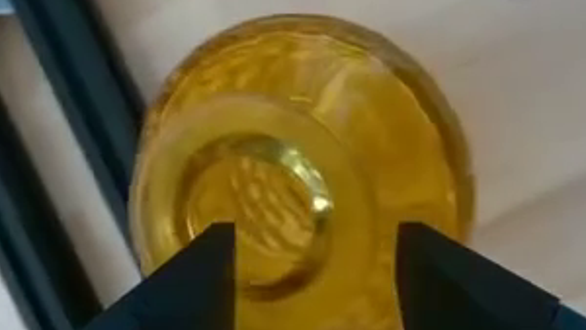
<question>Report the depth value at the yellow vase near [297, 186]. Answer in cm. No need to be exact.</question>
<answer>Around 11 centimetres.</answer>
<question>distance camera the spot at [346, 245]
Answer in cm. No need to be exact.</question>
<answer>Around 11 centimetres.</answer>
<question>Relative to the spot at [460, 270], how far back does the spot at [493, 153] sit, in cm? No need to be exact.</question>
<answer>Around 10 centimetres.</answer>
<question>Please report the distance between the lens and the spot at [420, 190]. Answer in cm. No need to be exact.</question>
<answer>Around 12 centimetres.</answer>
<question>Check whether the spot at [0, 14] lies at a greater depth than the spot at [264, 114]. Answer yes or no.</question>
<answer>Yes.</answer>
